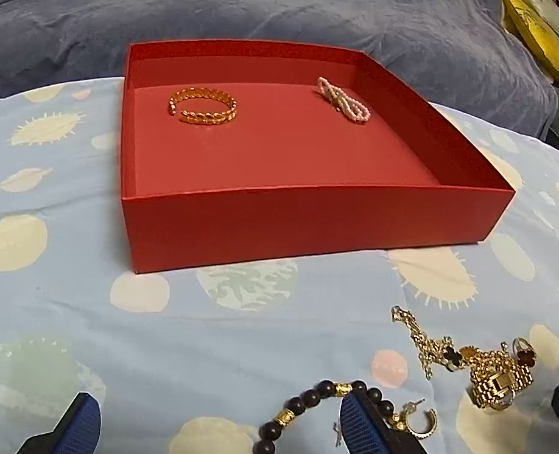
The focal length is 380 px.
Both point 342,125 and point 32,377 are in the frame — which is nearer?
point 32,377

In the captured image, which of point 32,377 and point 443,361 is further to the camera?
point 443,361

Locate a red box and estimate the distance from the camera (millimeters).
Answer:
[281, 221], 182 millimeters

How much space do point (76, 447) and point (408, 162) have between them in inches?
12.16

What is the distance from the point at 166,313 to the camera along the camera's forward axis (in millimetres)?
166

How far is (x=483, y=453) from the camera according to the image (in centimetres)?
14.1

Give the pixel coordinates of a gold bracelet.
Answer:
(203, 106)

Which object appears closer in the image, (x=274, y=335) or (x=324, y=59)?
(x=274, y=335)

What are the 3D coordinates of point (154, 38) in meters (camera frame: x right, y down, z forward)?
(-0.235, -0.399, 0.679)

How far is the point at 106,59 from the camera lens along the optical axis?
0.670m

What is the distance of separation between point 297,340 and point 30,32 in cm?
82.5

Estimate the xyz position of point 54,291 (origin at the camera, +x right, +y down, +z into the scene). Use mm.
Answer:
(-111, 28, 161)

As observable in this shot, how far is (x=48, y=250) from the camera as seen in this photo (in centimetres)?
17.9

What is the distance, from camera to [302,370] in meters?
0.158

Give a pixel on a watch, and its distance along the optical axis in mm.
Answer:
[482,370], 177 mm

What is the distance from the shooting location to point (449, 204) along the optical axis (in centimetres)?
20.8

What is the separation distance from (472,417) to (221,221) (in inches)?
6.21

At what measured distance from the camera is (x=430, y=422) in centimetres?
15.0

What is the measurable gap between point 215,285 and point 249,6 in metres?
0.744

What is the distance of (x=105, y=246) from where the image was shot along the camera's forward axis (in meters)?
0.188
